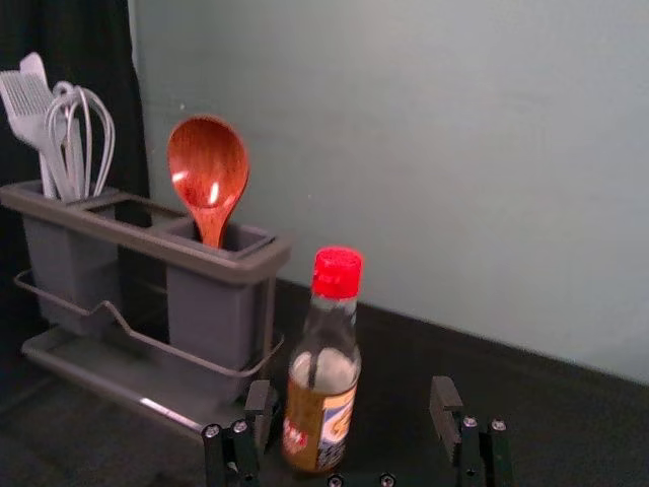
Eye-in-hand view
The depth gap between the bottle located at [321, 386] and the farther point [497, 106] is 16 in.
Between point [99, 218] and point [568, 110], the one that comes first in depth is point [99, 218].
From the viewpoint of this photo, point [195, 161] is 11 in away.
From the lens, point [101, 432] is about 12 in away.
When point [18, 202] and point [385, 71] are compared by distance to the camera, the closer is point [18, 202].
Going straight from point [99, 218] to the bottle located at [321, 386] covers 7 in.
